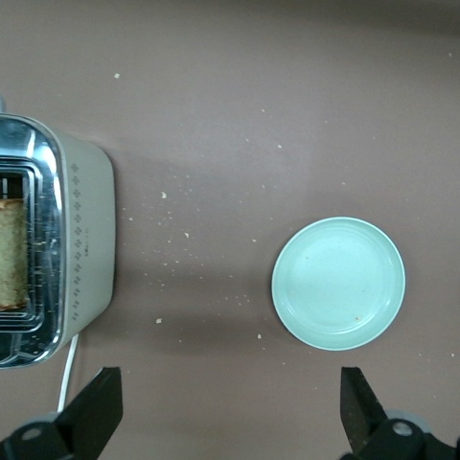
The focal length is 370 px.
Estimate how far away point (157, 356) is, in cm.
55.7
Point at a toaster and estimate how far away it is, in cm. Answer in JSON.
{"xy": [9, 155], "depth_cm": 34.4}
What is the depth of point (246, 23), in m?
0.52
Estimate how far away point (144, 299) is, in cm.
54.8
